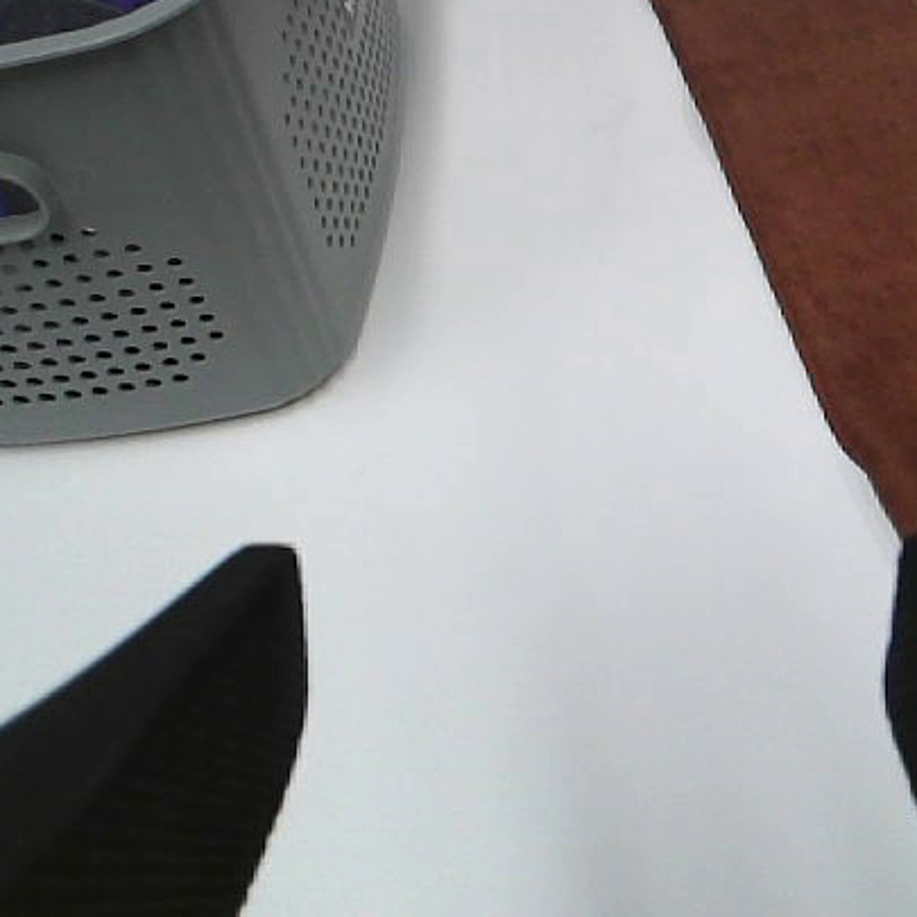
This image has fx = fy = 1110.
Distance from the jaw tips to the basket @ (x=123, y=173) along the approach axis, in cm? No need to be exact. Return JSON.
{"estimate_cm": 25}
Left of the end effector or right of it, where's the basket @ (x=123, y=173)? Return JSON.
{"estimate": "left"}
